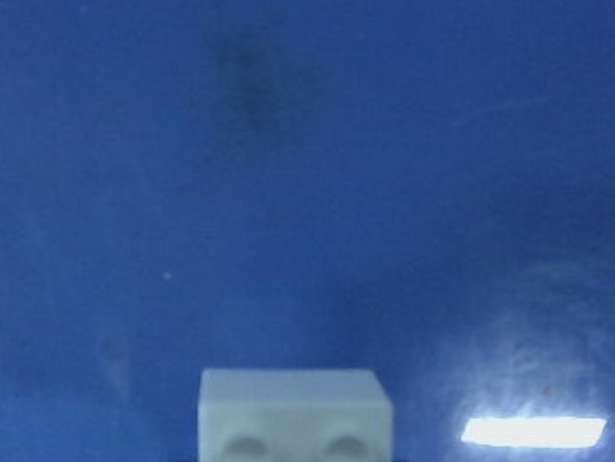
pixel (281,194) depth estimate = 17.4 cm.
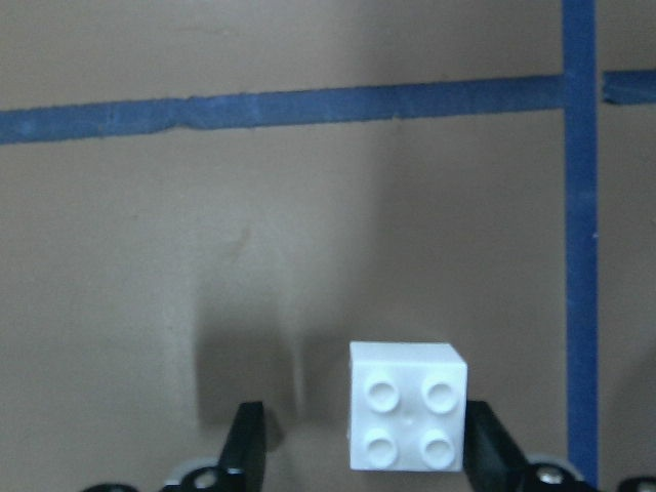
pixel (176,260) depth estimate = 15.2 cm.
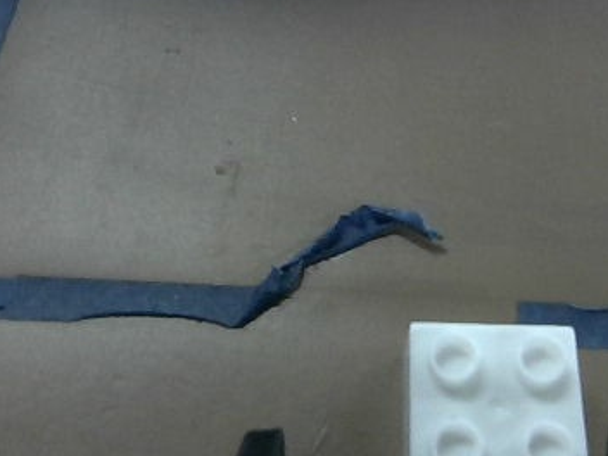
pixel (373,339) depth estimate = 17.5 cm.
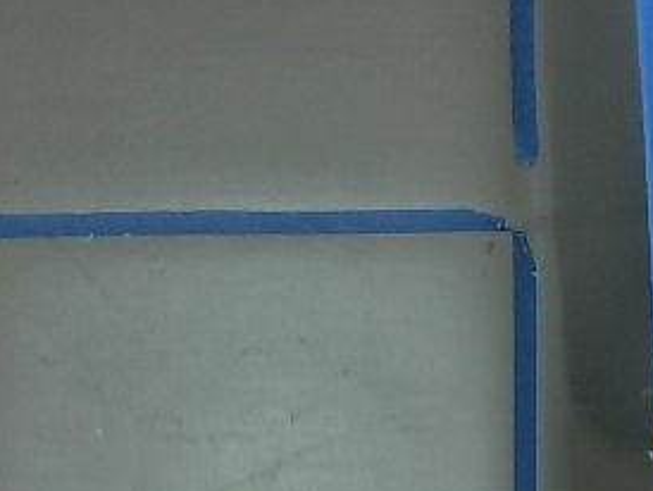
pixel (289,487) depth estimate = 48.7 cm.
